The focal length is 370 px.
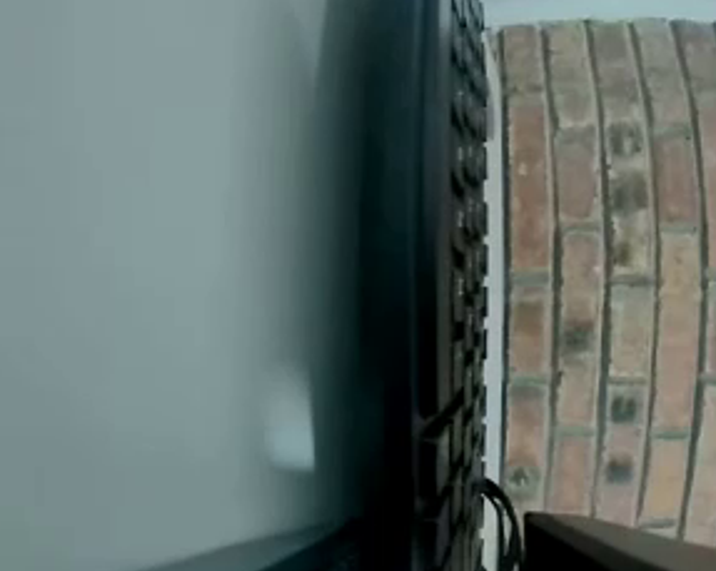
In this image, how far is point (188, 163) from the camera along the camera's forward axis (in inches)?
3.04

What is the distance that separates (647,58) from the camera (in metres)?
0.391

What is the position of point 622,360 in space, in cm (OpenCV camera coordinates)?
(32.0, 8.5, 37.9)

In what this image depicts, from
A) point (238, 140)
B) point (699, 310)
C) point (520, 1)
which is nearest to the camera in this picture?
point (238, 140)

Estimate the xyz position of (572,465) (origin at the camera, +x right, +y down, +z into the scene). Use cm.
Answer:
(27.0, 22.9, 39.3)

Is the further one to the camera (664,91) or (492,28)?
(492,28)

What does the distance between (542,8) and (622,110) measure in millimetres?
189

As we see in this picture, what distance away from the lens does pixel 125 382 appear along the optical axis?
64 mm

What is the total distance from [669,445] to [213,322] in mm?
520

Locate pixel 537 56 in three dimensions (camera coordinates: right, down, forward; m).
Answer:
(0.236, -0.337, 0.463)

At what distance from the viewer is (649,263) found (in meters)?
0.374

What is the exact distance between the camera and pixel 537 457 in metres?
0.415

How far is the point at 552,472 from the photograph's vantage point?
1.324 feet

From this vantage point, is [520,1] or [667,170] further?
[520,1]

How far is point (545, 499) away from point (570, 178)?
1.418 feet

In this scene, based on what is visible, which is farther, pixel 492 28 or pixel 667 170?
pixel 492 28

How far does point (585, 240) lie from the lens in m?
0.415

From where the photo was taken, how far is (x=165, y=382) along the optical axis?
70 mm

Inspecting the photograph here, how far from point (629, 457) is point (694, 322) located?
19.2 cm

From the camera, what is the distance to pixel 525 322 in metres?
0.440

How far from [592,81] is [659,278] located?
0.284 metres

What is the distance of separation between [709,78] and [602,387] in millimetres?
457

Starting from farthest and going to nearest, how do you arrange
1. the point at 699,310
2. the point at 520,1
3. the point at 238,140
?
1. the point at 520,1
2. the point at 699,310
3. the point at 238,140
